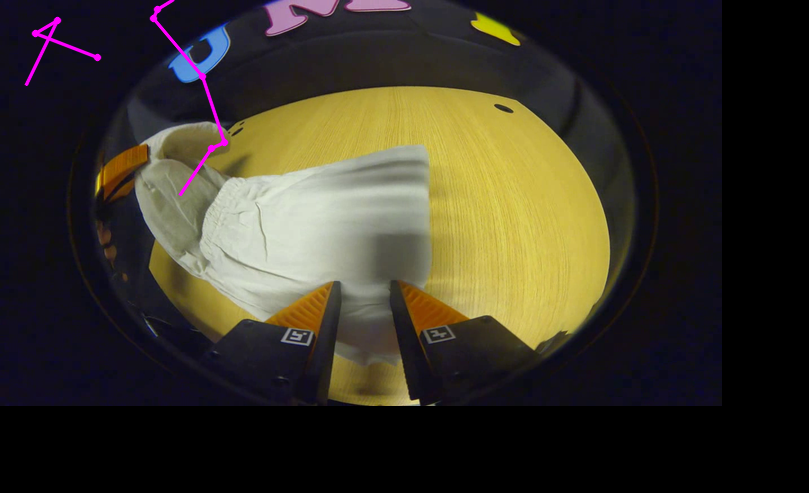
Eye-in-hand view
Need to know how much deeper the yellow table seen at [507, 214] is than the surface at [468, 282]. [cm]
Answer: 2.3 centimeters, approximately.
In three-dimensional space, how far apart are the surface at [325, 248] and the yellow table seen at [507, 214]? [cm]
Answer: Just about 19.8 centimeters.
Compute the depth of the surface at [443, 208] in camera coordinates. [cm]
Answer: Estimated at 17.3 centimeters.
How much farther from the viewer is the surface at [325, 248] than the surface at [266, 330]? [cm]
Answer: 10.8 centimeters, approximately.
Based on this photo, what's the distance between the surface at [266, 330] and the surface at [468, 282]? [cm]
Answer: They're about 15.7 centimeters apart.
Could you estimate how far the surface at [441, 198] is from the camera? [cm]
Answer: Roughly 18.1 centimeters from the viewpoint.
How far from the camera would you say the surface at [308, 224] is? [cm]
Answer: Estimated at 18.9 centimeters.
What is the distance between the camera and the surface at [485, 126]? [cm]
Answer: 23.1 centimeters from the camera.
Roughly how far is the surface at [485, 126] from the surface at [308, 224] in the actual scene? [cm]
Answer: Approximately 33.0 centimeters.
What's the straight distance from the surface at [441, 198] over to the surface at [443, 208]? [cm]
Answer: About 1.5 centimeters, straight-line.
